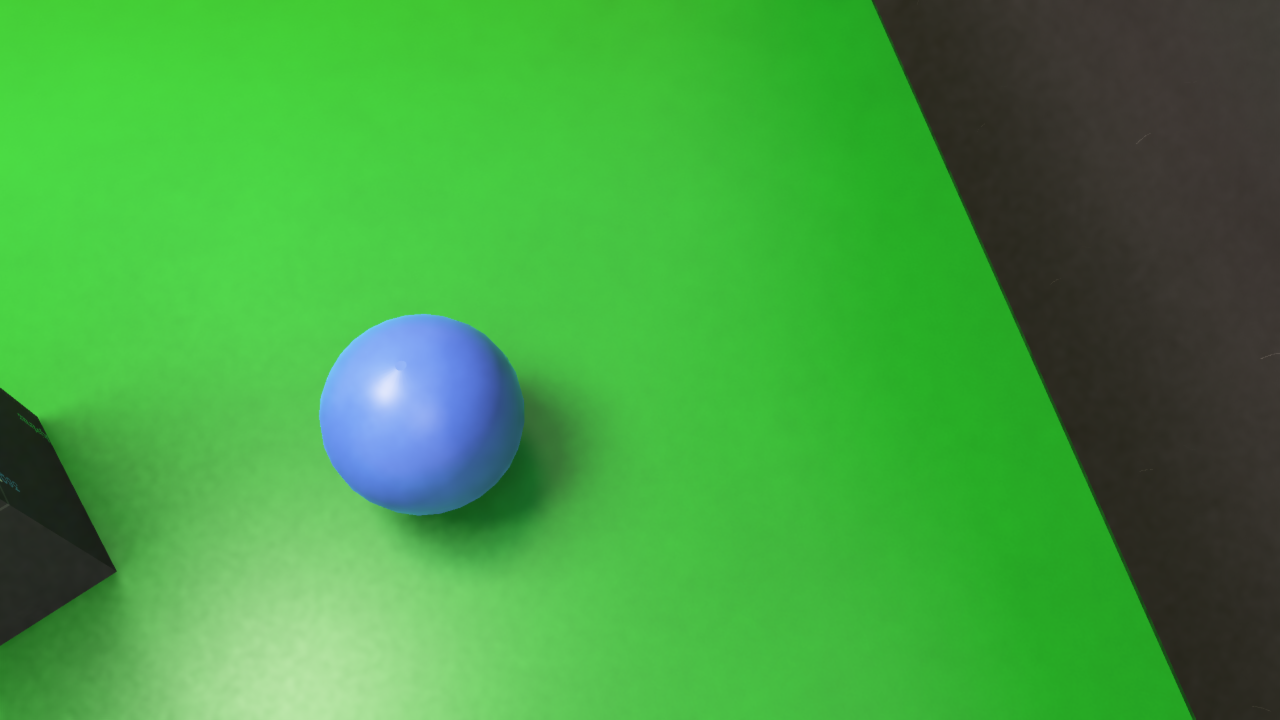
I'm trying to tell which is farther from the camera, the ball at pixel [422, 414] or the point at [445, 525].
A: the point at [445, 525] B: the ball at pixel [422, 414]
A
whether the point at [1220, 146] is farther from the viewer than the point at [720, 503]
A: No B: Yes
B
Where along the depth axis is the point at [1157, 289], counting from the camera?
A: 209 mm B: 426 mm C: 103 mm
B
